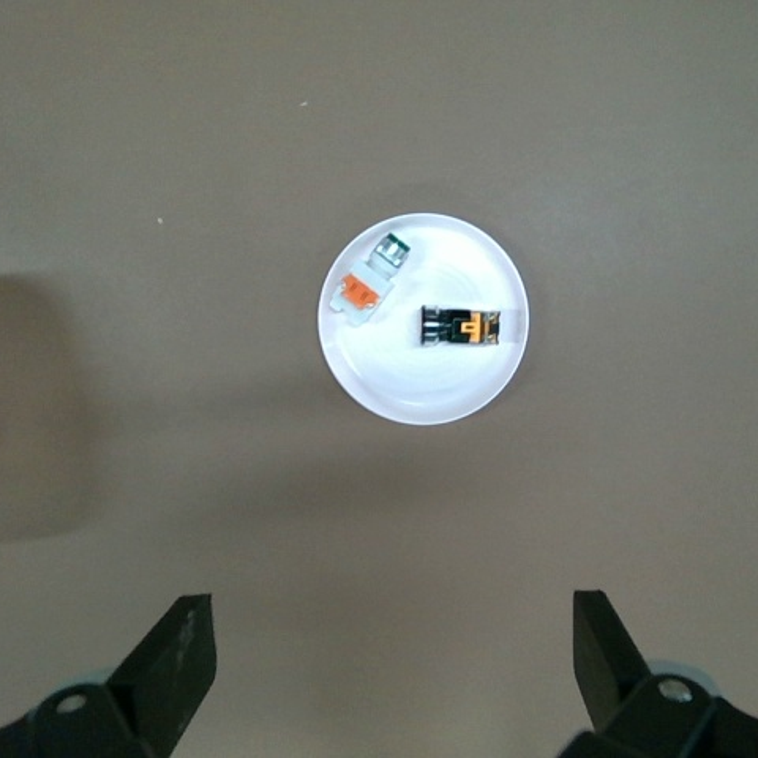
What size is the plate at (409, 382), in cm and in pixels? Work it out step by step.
True size ≈ 18.5 cm
Edge pixels: (423, 213), (423, 424)
Size in pixels = 424 − 213 = 211 px
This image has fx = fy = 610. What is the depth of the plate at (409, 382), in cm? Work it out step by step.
Depth = focal length × true size / size in pixels = 610 × 18.5 / 211 = 53.5 cm
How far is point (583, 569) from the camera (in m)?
0.576
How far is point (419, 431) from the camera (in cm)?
56.7
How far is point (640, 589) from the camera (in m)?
0.576
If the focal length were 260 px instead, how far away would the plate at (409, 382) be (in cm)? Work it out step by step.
Depth = focal length × true size / size in pixels = 260 × 18.5 / 211 = 22.8 cm
